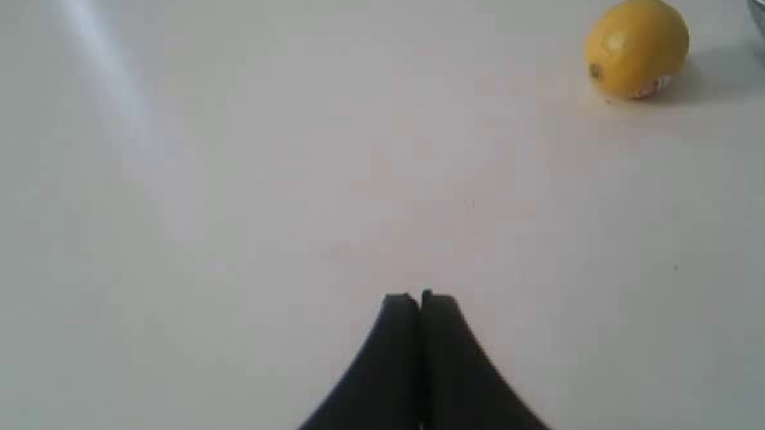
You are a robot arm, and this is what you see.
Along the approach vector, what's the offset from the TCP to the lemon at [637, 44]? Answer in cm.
26.9

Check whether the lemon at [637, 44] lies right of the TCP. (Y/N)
Y

